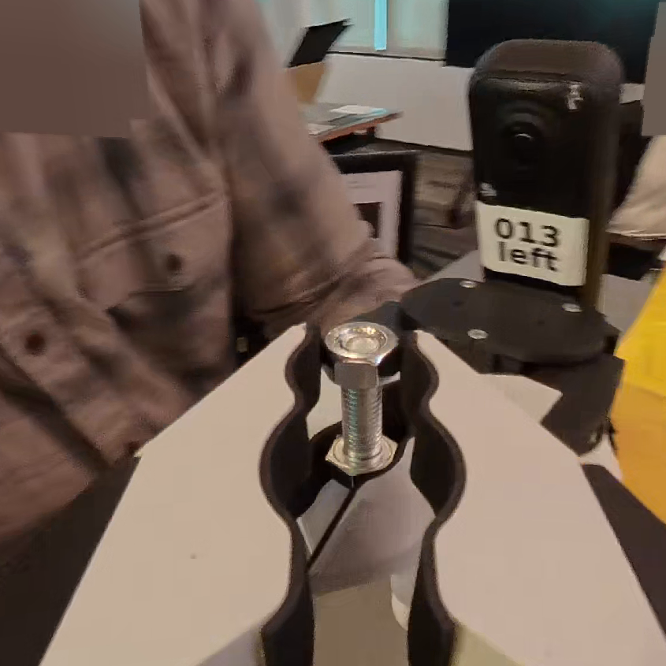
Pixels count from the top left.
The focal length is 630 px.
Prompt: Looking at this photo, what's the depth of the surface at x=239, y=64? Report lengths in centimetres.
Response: roughly 43.5 cm

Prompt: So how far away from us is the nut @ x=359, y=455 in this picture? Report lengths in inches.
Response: roughly 5.9 in

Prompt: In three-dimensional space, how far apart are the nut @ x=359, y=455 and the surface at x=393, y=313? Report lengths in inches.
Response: roughly 3.7 in

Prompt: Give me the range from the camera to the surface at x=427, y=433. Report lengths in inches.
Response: roughly 4.0 in

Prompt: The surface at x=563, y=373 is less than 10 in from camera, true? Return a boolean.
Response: true

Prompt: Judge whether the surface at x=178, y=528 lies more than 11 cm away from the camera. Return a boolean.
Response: false

